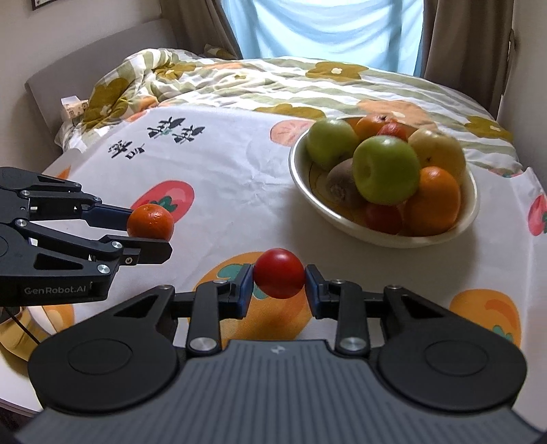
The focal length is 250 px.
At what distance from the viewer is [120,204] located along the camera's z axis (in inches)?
10.60

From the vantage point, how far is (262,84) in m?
1.00

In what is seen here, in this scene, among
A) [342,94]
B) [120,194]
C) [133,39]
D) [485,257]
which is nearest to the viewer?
[485,257]

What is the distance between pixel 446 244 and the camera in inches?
7.71

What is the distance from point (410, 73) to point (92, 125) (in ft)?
5.71

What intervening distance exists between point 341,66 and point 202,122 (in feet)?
3.19

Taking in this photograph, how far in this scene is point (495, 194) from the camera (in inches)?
9.12

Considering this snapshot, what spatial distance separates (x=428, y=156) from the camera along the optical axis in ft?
0.66

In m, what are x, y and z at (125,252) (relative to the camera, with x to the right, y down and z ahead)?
(-0.089, 0.026, 0.131)

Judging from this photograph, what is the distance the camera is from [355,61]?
52.29 inches

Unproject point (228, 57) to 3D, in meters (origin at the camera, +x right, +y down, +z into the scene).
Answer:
(-0.332, -1.055, 1.521)

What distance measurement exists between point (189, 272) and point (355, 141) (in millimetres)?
197

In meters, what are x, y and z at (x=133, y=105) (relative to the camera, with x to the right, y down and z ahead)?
(-0.620, -0.455, 0.916)

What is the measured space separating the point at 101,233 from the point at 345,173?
0.26m

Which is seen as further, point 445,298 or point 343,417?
point 445,298

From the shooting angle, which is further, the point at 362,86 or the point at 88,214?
the point at 362,86

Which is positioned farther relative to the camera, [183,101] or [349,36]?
[349,36]

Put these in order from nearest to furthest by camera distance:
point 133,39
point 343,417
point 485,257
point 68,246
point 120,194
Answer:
point 343,417, point 68,246, point 485,257, point 120,194, point 133,39

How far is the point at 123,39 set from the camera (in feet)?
3.51

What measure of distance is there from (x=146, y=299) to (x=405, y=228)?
0.602 ft

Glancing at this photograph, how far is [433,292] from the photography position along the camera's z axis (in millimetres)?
168

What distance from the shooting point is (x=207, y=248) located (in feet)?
0.71
